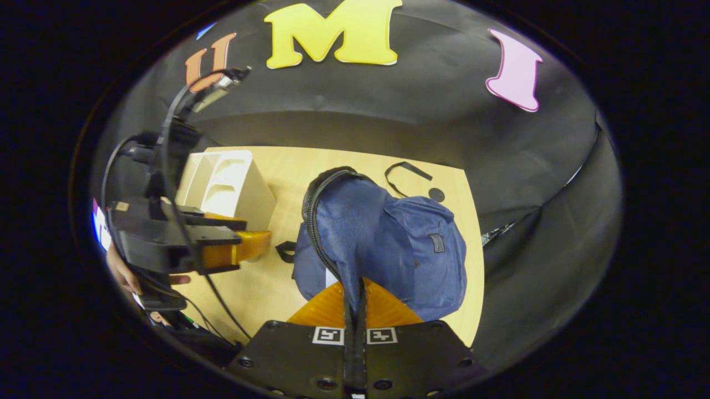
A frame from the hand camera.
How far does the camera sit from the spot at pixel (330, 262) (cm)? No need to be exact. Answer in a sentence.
Looking through the camera, the spot at pixel (330, 262) is about 13 centimetres away.

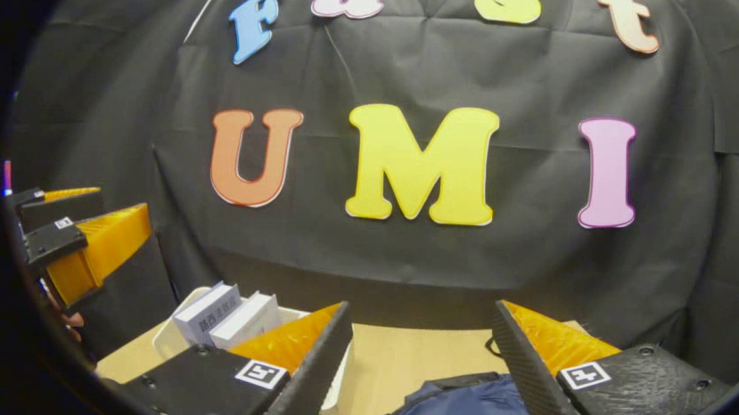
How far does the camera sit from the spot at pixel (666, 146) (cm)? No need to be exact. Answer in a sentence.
Looking through the camera, the spot at pixel (666, 146) is about 43 centimetres away.

